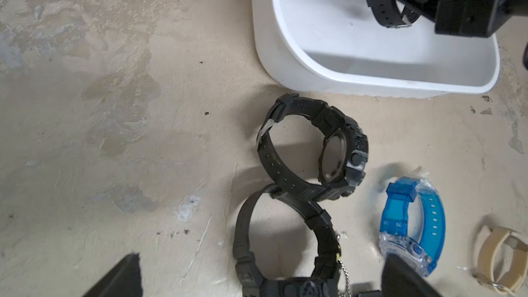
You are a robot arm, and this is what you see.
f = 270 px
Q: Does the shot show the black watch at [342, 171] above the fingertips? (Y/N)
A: Y
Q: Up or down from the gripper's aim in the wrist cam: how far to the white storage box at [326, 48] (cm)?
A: 2.0 cm up
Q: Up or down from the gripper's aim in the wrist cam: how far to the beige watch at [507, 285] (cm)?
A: 18.3 cm down
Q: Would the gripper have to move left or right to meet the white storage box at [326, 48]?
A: Right
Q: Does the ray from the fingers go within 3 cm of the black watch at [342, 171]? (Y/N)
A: N
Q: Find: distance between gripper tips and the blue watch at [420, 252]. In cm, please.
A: 17.8 cm
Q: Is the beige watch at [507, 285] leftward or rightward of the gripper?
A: Right
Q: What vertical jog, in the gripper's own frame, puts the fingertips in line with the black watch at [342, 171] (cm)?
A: 3.2 cm down
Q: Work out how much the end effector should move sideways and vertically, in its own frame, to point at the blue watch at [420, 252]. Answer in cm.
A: 12.3 cm right, then 10.0 cm down
